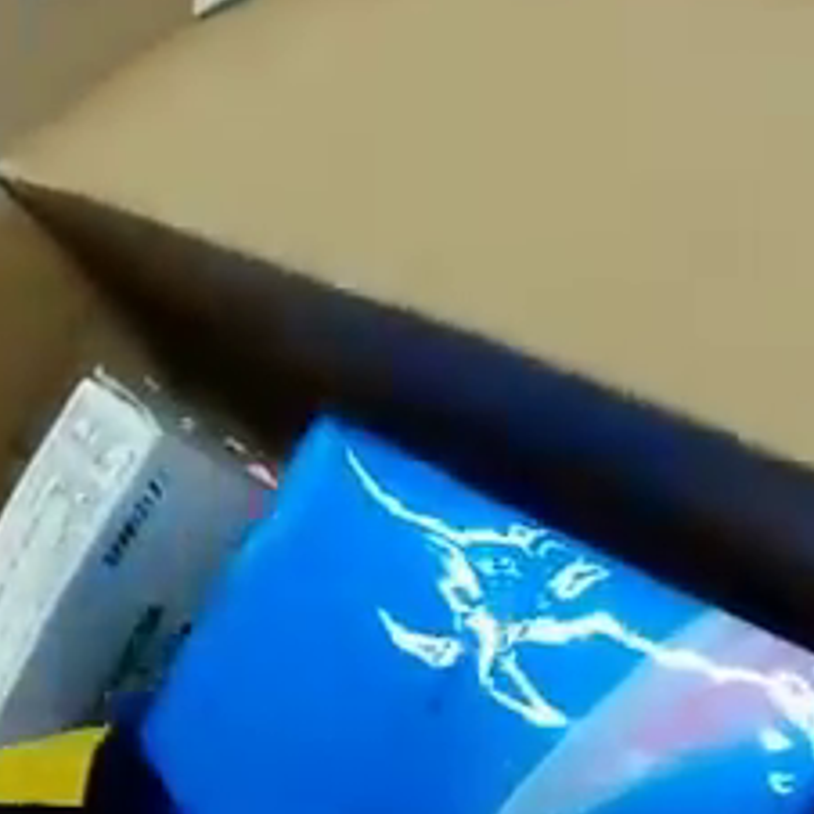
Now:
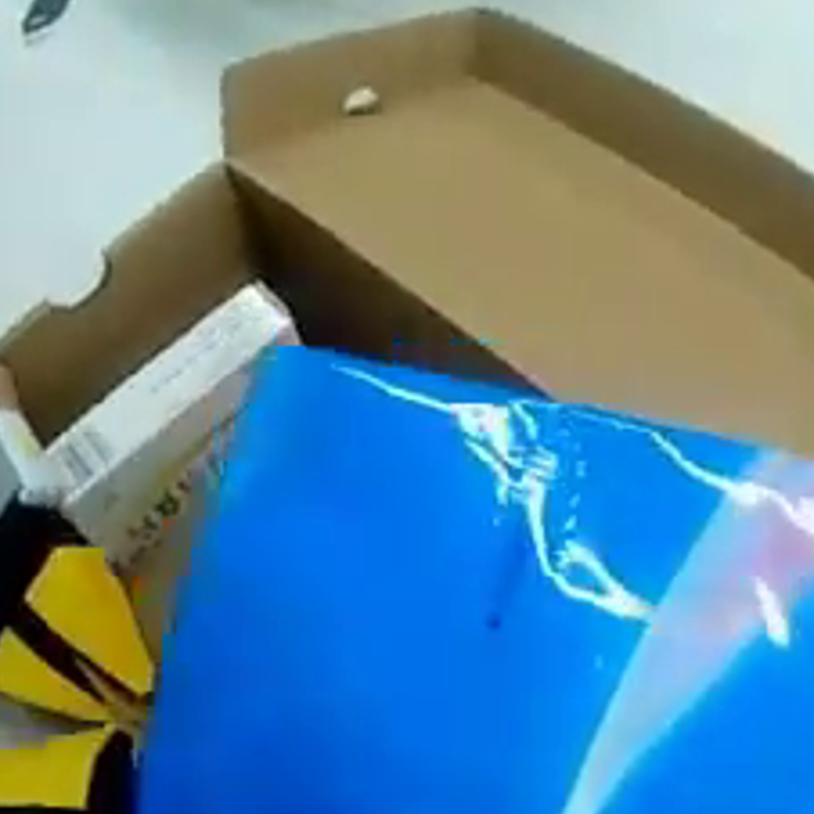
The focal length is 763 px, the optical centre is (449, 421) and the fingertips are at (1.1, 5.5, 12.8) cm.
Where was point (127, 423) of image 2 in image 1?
out of view
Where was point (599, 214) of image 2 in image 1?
[715, 8]
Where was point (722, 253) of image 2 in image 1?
out of view
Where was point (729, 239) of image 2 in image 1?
out of view
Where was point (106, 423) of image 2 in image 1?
out of view
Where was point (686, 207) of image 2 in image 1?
out of view
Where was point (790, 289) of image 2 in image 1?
out of view
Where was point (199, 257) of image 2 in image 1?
[19, 349]
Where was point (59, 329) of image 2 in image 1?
out of view
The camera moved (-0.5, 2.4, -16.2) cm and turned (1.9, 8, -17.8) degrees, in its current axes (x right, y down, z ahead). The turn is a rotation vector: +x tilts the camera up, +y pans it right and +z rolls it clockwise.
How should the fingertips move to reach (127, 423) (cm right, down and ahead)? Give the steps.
Same point in image 1: out of view, so can't triangulate
Depth by eye ≈ 26.0 cm
Right of the camera ≈ -11.7 cm
Down from the camera ≈ 0.1 cm
Offset = (right, down, depth) - fingertips = (-11.7, 0.1, 26.0) - (1.1, 5.5, 12.8) = (-12.8, -5.4, 13.2) cm
Between the fingers? no
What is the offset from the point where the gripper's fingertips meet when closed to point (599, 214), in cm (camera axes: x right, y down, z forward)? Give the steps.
Same point in image 1: (715, 8)
Lens distortion: too large to triangulate
Depth by eye ≈ 30.1 cm
Right of the camera ≈ 6.2 cm
Down from the camera ≈ -8.5 cm
Offset = (right, down, depth) - fingertips = (6.2, -8.5, 30.1) - (1.1, 5.5, 12.8) = (5.1, -14.0, 17.3) cm
Between the fingers? no
